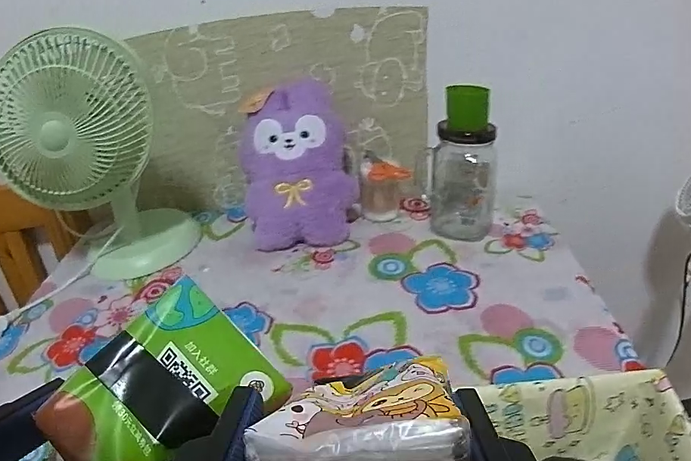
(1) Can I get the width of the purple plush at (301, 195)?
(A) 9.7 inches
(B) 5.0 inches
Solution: B
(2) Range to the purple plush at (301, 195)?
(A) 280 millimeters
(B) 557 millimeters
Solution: B
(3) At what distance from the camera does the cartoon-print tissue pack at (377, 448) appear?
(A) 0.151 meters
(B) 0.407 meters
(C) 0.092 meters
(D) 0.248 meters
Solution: C
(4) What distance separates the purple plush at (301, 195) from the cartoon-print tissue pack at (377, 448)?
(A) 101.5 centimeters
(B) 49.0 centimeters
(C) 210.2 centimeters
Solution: B
